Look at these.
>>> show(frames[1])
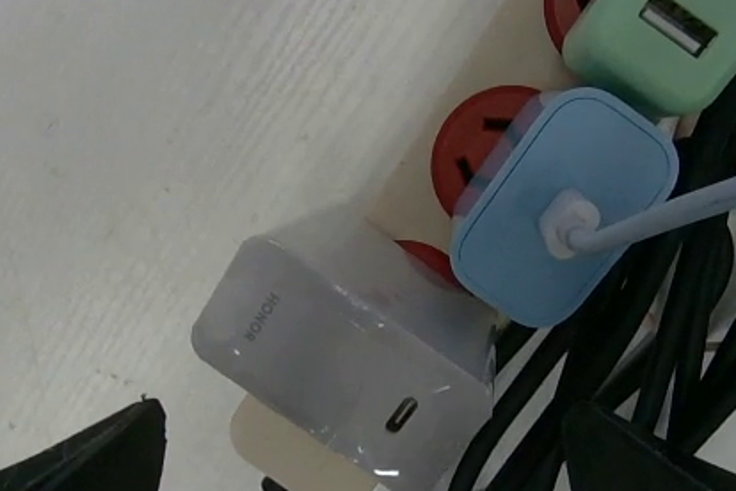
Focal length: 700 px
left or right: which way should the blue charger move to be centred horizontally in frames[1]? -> left
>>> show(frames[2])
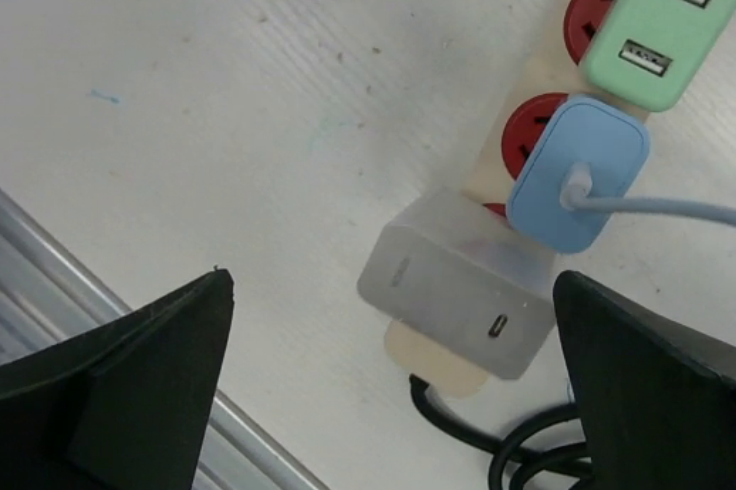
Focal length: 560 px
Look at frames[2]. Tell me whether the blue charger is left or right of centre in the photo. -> right
